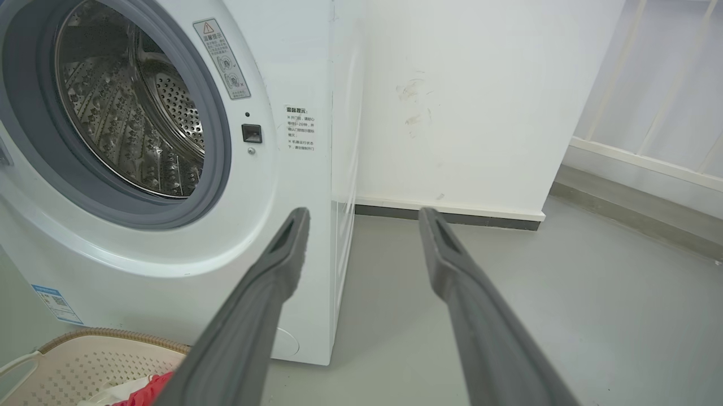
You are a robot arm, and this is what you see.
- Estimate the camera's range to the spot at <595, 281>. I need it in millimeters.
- 817 millimeters.
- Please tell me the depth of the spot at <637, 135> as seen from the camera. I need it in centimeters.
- 119.0 centimeters.
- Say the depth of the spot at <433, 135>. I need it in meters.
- 0.904 meters.
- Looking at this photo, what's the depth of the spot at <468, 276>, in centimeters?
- 8.0 centimeters.
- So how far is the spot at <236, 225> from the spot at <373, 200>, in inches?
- 26.3 inches.
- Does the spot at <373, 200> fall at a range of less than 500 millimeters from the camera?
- Nope.
